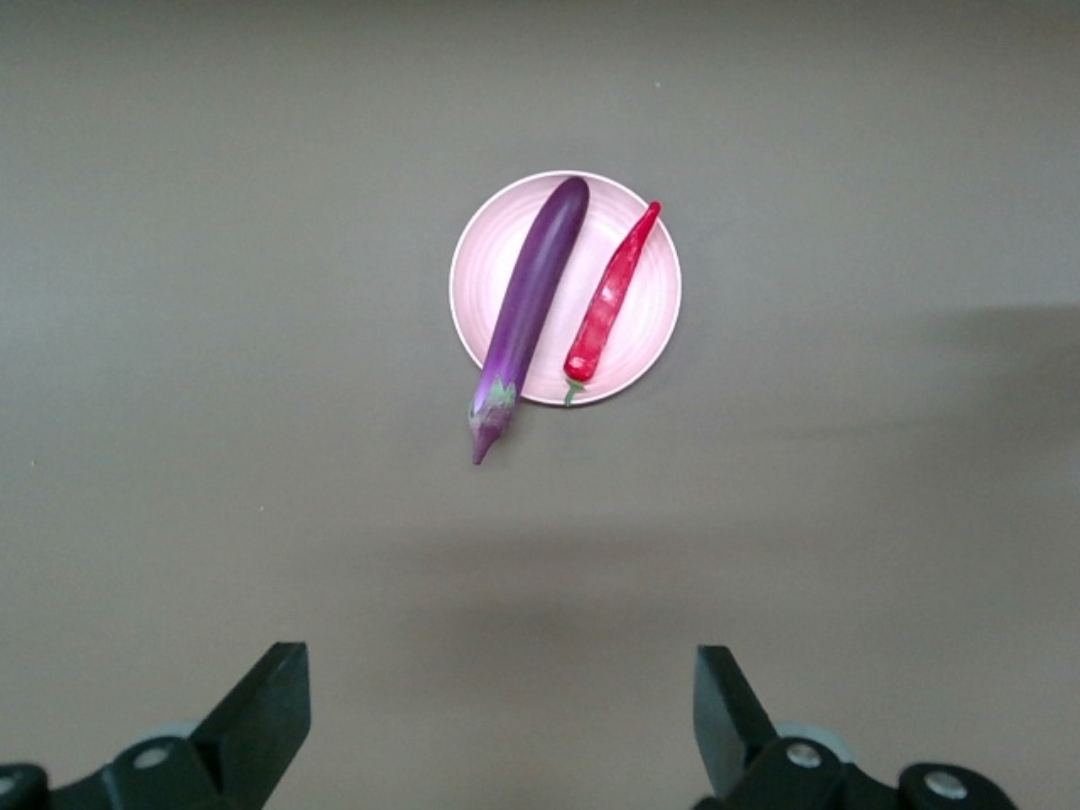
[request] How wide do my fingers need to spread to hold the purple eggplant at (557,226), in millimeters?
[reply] 37 millimeters
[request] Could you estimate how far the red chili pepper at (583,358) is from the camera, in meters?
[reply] 0.545 meters
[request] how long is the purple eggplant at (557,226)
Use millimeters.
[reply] 239 millimeters
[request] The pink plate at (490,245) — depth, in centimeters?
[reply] 56.5 centimeters
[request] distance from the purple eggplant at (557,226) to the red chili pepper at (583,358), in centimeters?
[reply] 10.9 centimeters
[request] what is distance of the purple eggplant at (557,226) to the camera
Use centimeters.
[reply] 53.0 centimeters
